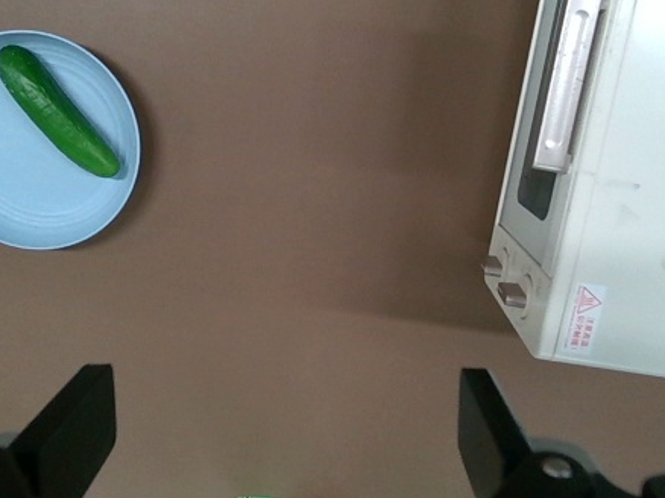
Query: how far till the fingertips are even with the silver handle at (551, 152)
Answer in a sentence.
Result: To be level with the silver handle at (551, 152), the gripper must still advance 27.7 centimeters.
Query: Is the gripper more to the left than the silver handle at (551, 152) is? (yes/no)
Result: yes
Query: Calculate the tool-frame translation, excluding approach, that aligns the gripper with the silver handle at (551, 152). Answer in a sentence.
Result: To line the gripper up with the silver handle at (551, 152) in its own frame, it should move 16.6 centimeters right and 3.0 centimeters up.
